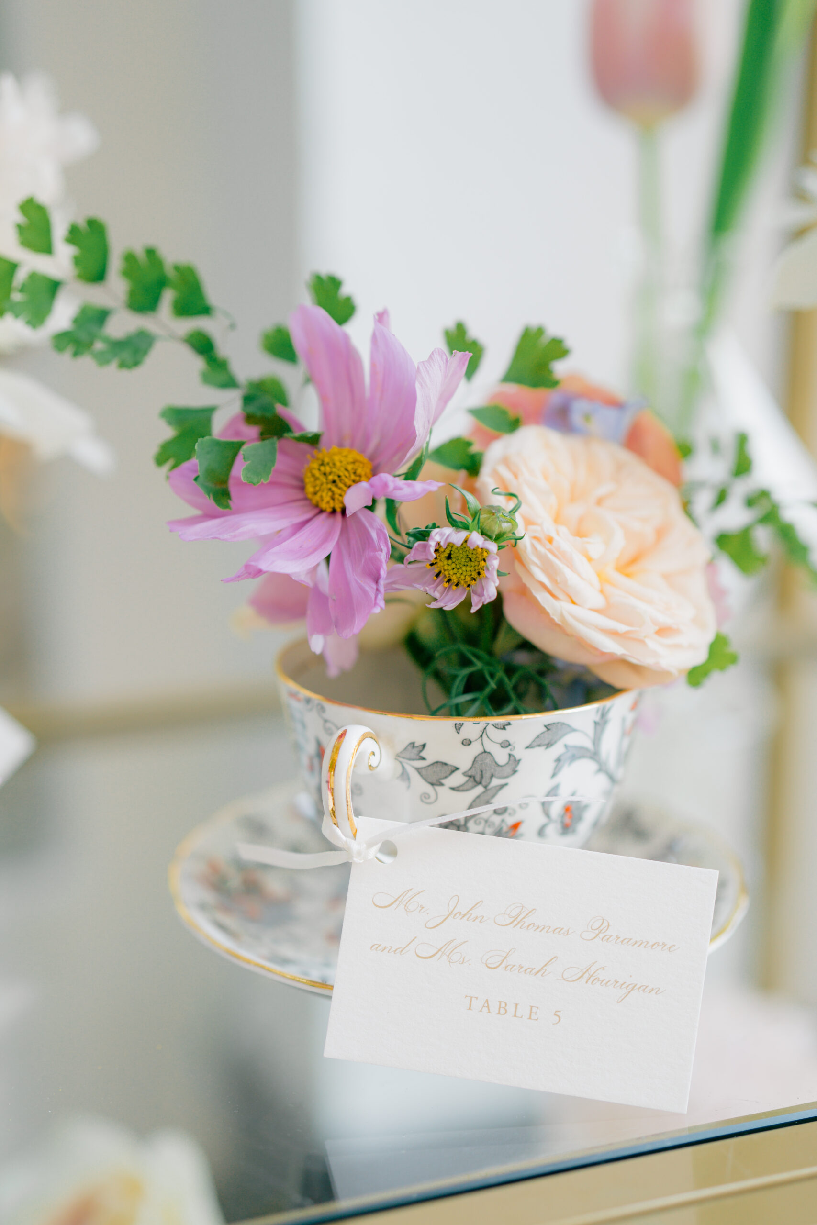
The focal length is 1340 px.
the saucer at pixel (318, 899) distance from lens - 383 mm
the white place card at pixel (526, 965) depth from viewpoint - 297 mm
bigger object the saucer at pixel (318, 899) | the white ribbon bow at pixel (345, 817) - the saucer
